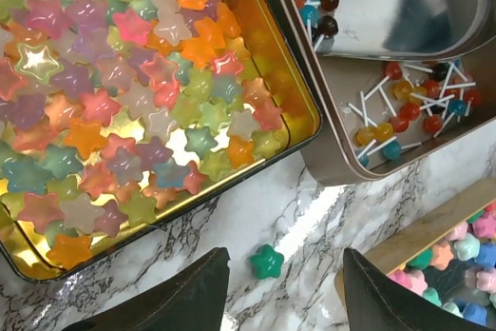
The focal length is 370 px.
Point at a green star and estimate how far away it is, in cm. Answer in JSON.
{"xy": [267, 262], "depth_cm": 24.9}
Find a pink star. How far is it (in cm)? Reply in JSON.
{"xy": [134, 29], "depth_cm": 21.5}
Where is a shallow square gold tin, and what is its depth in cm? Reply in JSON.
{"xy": [24, 247], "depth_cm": 18.4}
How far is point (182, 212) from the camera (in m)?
0.190
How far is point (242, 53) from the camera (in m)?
0.242
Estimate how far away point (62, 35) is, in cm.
20.0
